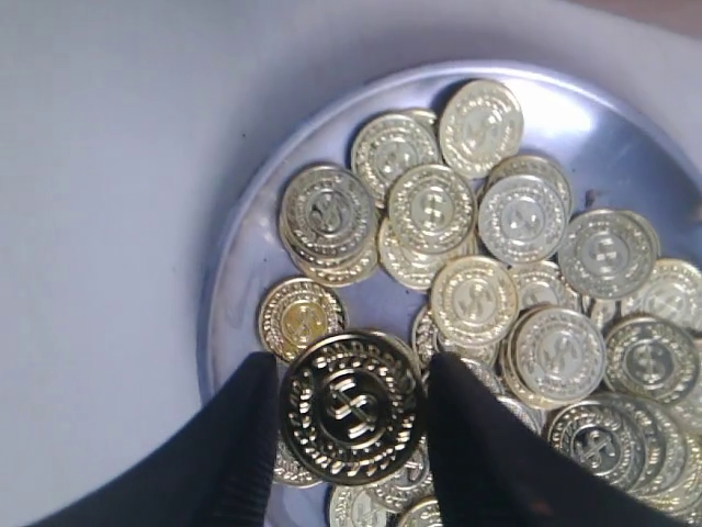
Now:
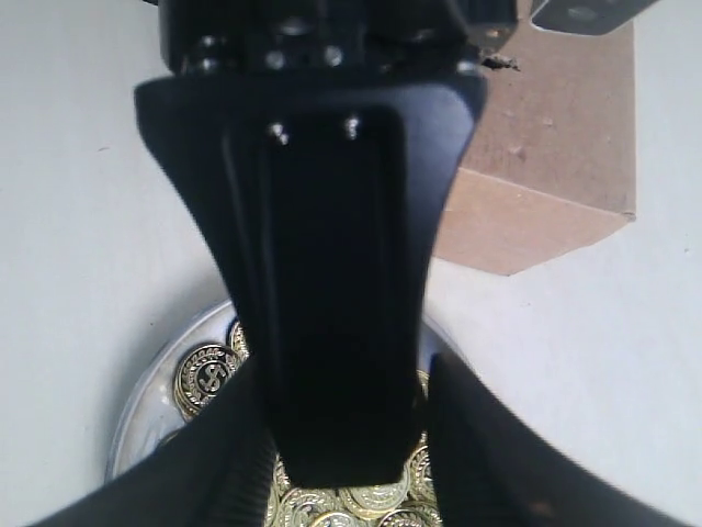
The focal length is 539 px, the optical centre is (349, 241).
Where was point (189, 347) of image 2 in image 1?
[295, 168]
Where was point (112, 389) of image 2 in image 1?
[201, 221]
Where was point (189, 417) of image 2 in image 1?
[302, 263]
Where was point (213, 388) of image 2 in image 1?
[330, 226]
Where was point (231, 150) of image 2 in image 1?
moved
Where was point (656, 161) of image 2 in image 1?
out of view
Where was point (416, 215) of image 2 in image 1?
moved
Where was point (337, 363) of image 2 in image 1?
moved
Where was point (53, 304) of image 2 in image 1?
[115, 107]
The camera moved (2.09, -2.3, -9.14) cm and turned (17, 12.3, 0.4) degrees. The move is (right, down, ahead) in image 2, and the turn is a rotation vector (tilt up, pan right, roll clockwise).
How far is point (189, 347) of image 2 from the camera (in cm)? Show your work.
Same point in image 1: (295, 168)
Lens distortion: small
With the camera's turn undone = (295, 168) rotated by (-17, -12.3, -0.4) degrees = (172, 331)
Shift in x = 172 − 189 = -17 px
Pixels from centre = 172 − 349 = -177 px
Depth = (focal length × move right − pixels from centre × move ahead) / shift = (539 × 2.09 − (-177) × (-9.14)) / (-17) = (1126.51 − 1617.78) / (-17) = -491.27 / (-17) = 28.9 cm
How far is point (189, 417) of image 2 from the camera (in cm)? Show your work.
Same point in image 1: (302, 263)
Lens distortion: small
With the camera's turn undone = (302, 263) rotated by (-17, -12.3, -0.4) degrees = (174, 437)
Shift in y = 437 − 417 = 20 px
Pixels from centre = 437 − 241 = 196 px
Depth = (focal length × move down − pixels from centre × move ahead) / shift = (539 × (-2.3) − 196 × (-9.14)) / 20 = (-1239.7 − (-1791.44)) / 20 = 551.74 / 20 = 27.6 cm
